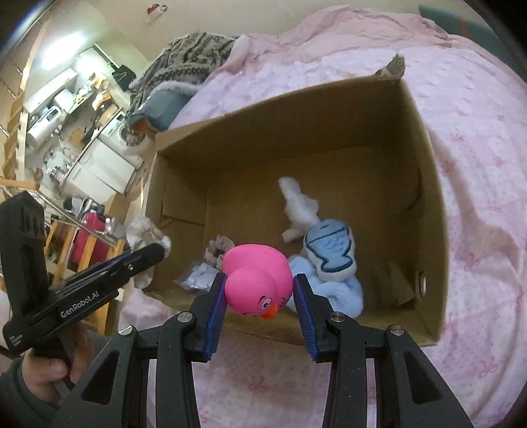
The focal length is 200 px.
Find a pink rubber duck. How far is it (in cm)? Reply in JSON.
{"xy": [257, 280], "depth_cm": 9.8}
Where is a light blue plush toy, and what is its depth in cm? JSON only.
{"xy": [329, 253], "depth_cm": 15.0}
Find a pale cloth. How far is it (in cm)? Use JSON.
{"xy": [144, 232], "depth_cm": 16.2}
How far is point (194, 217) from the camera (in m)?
0.287
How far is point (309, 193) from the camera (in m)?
0.227
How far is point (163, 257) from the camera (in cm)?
17.1
